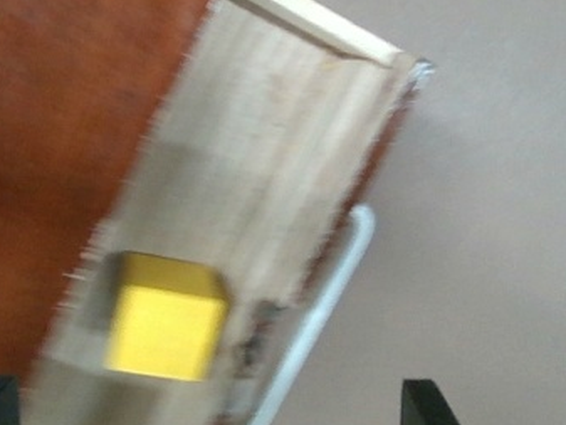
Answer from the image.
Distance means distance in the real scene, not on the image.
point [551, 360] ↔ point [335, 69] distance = 40.2 centimetres
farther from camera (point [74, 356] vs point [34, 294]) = point [74, 356]
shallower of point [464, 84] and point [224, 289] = point [224, 289]
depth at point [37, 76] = 25.5 centimetres
